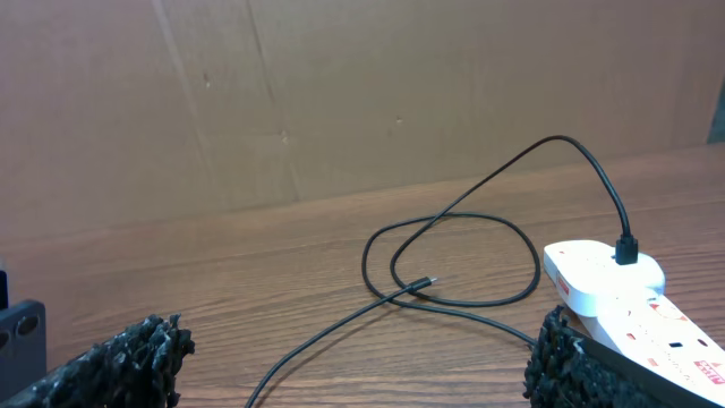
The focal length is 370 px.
Depth order question: does the surface at column 625, row 388 come after the surface at column 153, row 75 going away from the camera? Return a boolean. false
How much farther away does the surface at column 299, row 279 sit than the surface at column 360, row 328? 8.9 centimetres
Can you tell me whether the surface at column 625, row 41 or the surface at column 126, row 120 is closer to the camera? the surface at column 625, row 41
Estimate depth: the surface at column 159, row 16. 54.4 centimetres
Give me the direct distance from the surface at column 360, row 328 to the surface at column 299, row 279. 11.8 centimetres
